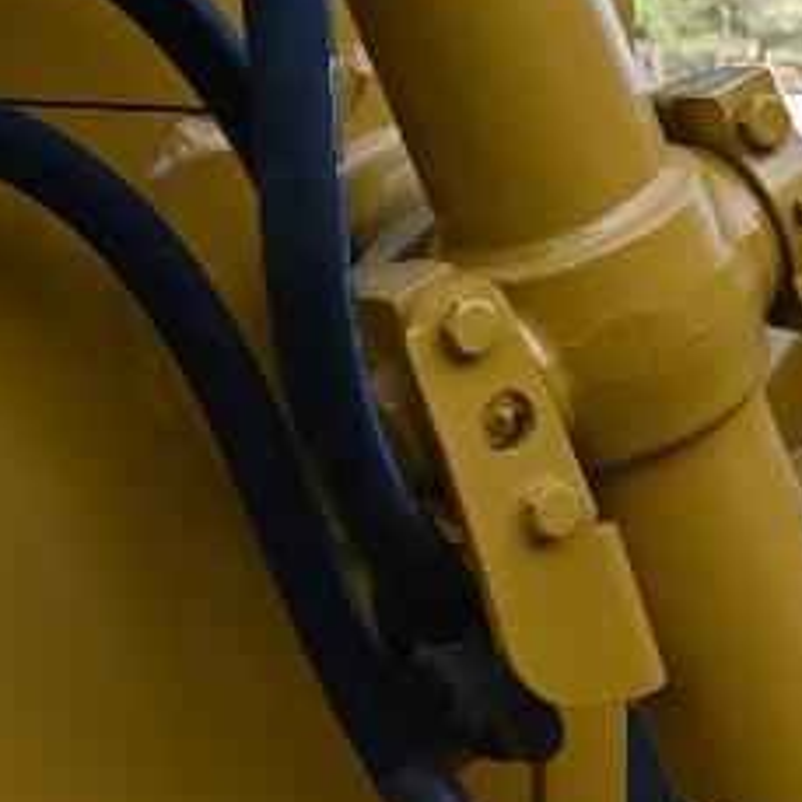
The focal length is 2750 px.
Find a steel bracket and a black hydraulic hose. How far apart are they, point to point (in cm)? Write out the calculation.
Steel bracket: pixel (516, 485), depth ≈ 137.0 cm
Black hydraulic hose: pixel (320, 271), depth ≈ 133.9 cm
Gap in the image plane ≈ 14.5 cm
Depth gap = 137.0 - 133.9 = 3.1 cm
Straight-line distance = √(gap in the image plane² + depth gap²) = √(14.5² + 3.1²) = 14.8 cm
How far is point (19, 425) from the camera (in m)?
1.51
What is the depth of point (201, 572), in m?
1.56
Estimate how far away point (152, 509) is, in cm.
155.0
